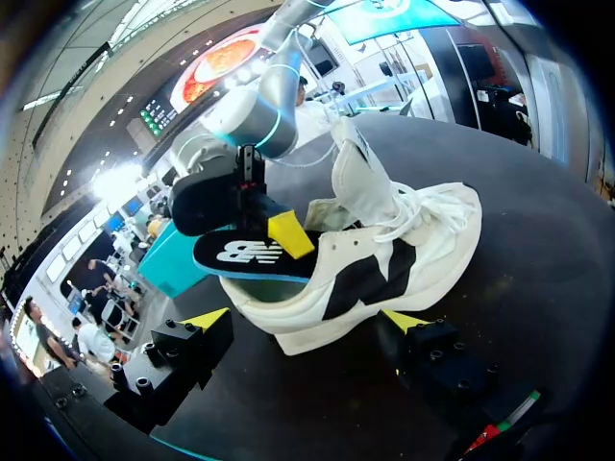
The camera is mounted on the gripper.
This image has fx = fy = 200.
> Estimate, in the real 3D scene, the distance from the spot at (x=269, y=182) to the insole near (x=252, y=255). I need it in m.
0.617 m
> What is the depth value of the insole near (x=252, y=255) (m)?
0.162 m
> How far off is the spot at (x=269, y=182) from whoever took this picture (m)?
0.735 m
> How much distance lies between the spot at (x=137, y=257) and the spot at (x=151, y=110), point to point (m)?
5.208 m
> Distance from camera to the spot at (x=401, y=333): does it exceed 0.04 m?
yes
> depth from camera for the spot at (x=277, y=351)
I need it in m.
0.218 m
